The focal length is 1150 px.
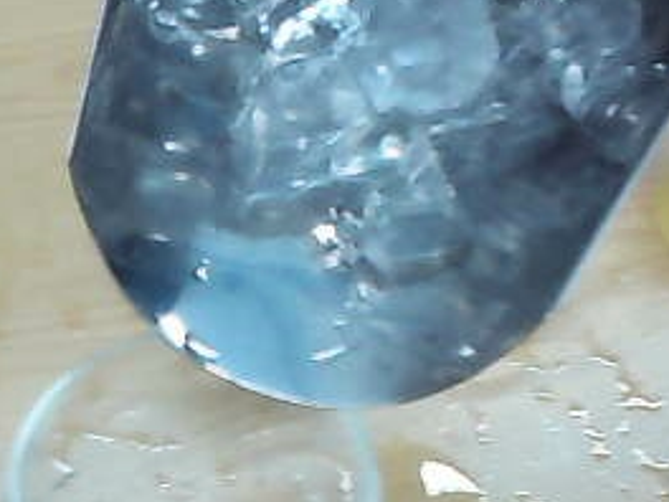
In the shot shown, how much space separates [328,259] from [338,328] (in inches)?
0.56

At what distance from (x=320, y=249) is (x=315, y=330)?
0.017 metres

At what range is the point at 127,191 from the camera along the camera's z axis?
208mm

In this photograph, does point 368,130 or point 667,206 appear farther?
point 667,206

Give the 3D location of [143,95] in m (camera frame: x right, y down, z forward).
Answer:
(-0.036, -0.029, 0.217)

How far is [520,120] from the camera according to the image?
0.228m

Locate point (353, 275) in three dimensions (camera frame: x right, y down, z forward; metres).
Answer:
(0.003, 0.004, 0.210)

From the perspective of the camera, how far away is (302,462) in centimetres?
43.6

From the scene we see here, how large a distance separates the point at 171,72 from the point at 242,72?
14 millimetres

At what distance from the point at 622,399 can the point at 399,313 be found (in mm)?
299

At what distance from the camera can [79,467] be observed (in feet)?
1.374

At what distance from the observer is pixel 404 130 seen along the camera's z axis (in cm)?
22.5

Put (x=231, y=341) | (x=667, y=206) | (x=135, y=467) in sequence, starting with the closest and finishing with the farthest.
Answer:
1. (x=231, y=341)
2. (x=135, y=467)
3. (x=667, y=206)

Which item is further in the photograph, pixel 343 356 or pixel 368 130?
pixel 368 130

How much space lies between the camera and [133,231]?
205 millimetres

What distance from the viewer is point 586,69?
0.233 meters

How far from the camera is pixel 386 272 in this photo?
0.210 metres

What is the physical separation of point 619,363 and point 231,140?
1.031 ft

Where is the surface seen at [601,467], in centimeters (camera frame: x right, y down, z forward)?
(10.5, 8.5, 45.5)

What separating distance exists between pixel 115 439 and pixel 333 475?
0.085 meters

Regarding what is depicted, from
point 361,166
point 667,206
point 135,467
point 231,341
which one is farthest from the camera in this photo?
point 667,206

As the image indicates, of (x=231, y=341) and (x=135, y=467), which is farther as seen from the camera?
(x=135, y=467)

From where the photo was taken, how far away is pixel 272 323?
0.664 feet
